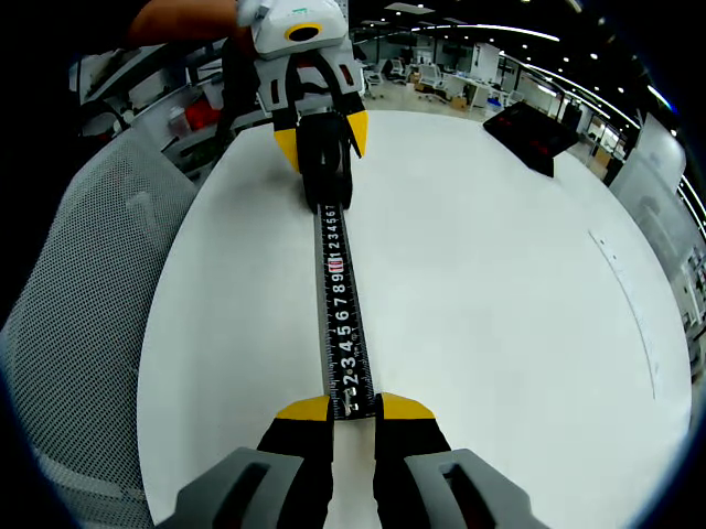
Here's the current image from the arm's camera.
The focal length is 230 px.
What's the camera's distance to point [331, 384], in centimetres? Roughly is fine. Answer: 12 centimeters
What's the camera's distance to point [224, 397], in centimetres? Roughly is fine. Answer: 12 centimeters
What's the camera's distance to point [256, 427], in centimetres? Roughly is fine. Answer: 11 centimeters
